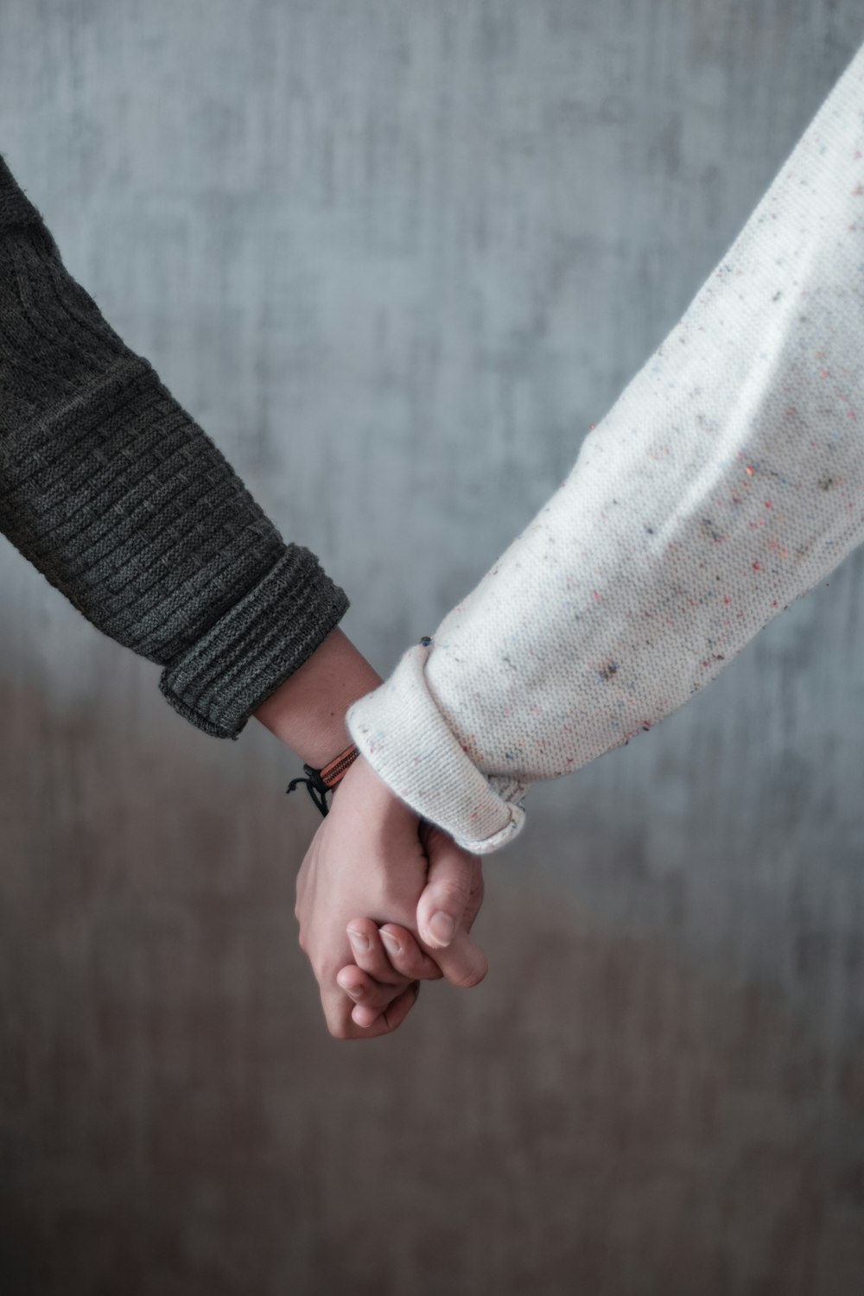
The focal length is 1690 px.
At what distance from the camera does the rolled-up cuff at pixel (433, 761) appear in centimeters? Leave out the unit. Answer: 83.5
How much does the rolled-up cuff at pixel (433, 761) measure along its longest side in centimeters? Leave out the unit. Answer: 10.0
